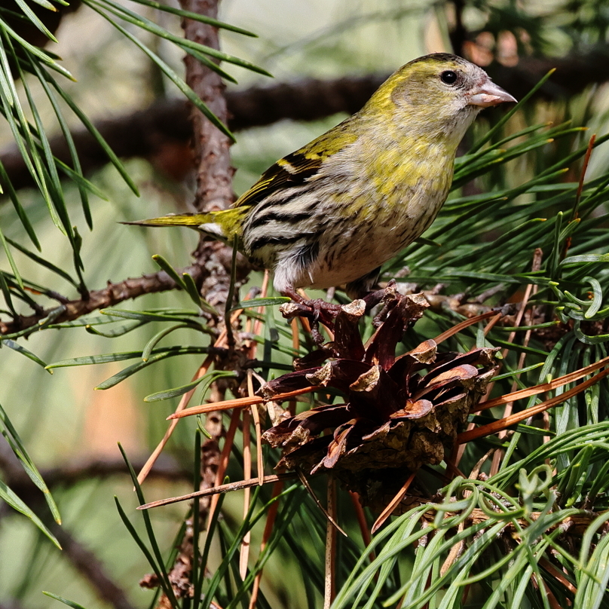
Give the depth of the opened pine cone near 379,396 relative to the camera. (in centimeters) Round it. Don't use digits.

twenty-three centimetres

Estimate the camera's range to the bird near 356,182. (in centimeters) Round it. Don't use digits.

thirty-one centimetres

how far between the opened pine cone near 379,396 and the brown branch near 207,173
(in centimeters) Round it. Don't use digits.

ten centimetres

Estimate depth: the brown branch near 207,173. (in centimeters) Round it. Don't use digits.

thirty-one centimetres

